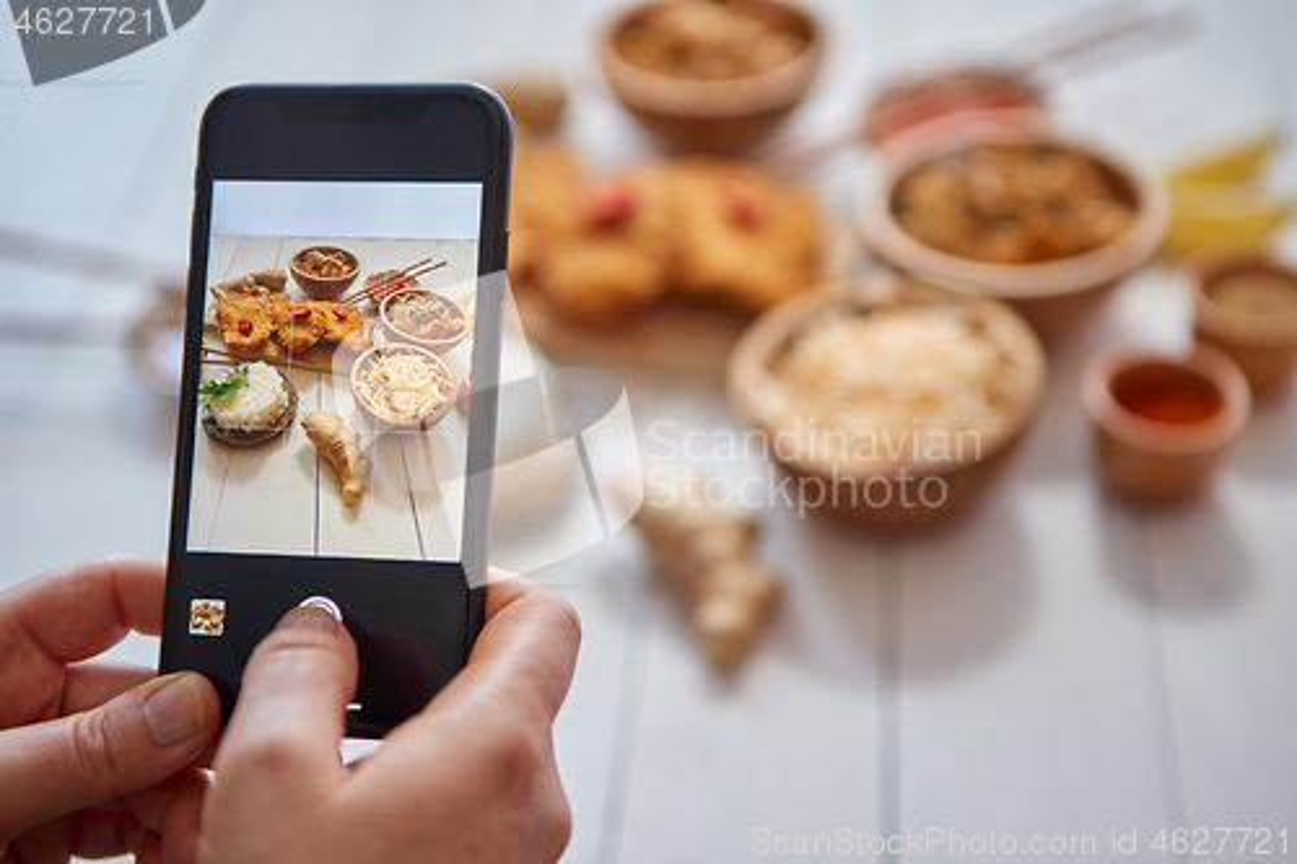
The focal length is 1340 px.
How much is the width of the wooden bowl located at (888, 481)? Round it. 12 centimetres
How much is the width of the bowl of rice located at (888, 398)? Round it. 12 centimetres
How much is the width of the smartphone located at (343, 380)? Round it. 8 centimetres
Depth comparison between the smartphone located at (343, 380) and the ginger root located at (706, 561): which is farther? The ginger root
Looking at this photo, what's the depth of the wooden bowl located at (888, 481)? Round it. 51 centimetres
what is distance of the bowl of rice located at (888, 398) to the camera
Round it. 53 centimetres
